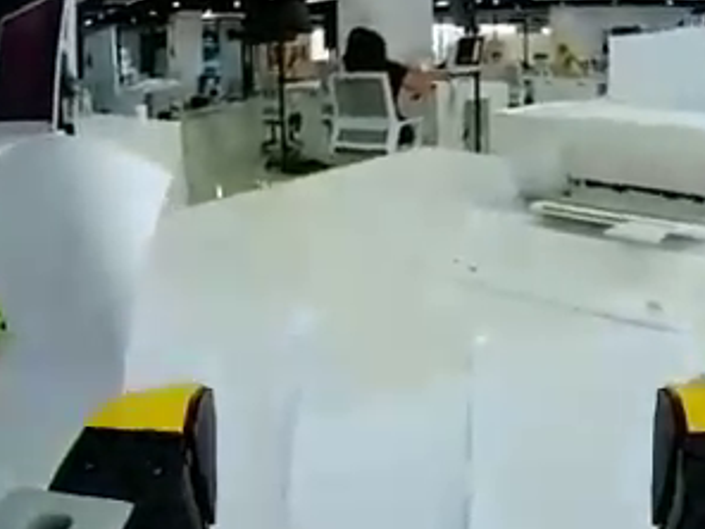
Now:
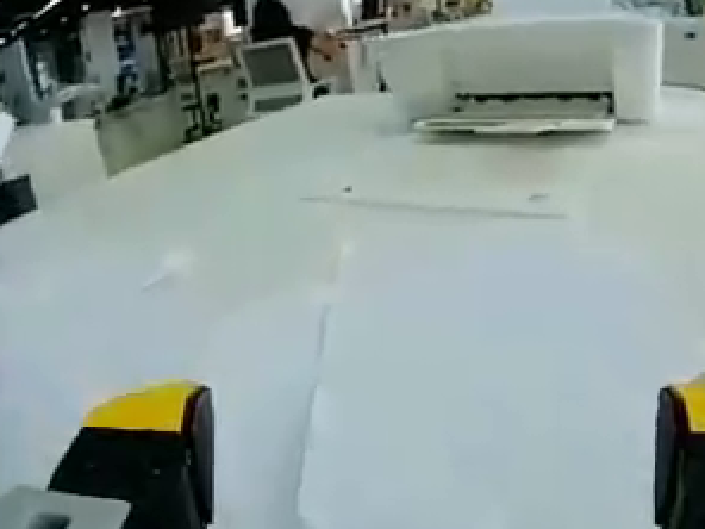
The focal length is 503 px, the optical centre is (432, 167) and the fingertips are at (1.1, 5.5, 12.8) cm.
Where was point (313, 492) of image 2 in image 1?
out of view
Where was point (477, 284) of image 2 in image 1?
[607, 393]
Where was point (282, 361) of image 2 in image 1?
[425, 447]
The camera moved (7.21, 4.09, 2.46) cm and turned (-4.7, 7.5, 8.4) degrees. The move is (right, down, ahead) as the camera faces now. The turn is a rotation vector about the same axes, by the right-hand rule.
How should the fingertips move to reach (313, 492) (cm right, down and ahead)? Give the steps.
In image 1: out of view, so can't triangulate
Depth by eye ≈ 16.9 cm
Right of the camera ≈ -4.8 cm
Down from the camera ≈ 13.2 cm
From the fingertips = (right, down, depth) − fingertips = (-4.8, 13.2, 16.9) − (1.1, 5.5, 12.8) = (-5.9, 7.7, 4.1) cm
Is that point where the fingertips would close? no
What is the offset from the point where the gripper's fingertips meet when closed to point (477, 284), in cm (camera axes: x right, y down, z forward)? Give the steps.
In image 1: (607, 393)
Lens distortion: too large to triangulate
Depth by eye ≈ 31.7 cm
Right of the camera ≈ 2.9 cm
Down from the camera ≈ 7.6 cm
From the fingertips = (right, down, depth) − fingertips = (2.9, 7.6, 31.7) − (1.1, 5.5, 12.8) = (1.8, 2.1, 18.9) cm
Is that point where the fingertips would close? no
